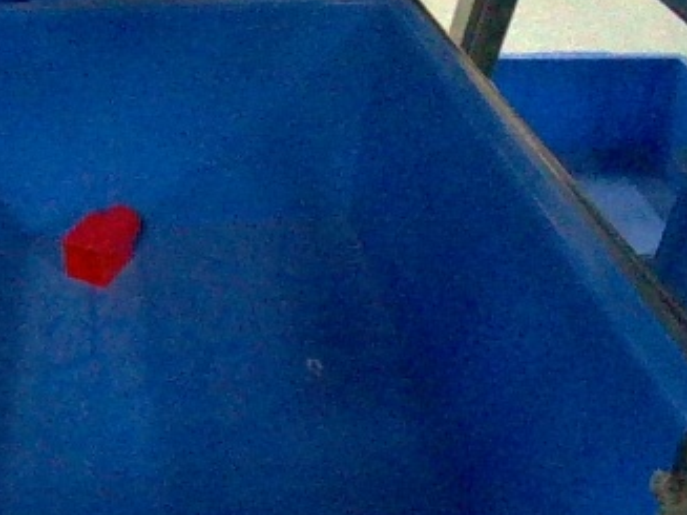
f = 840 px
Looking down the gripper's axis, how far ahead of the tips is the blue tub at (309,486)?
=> That'd be 24.8 centimetres.
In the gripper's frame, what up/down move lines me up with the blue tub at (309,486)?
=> Go 26.2 centimetres down.
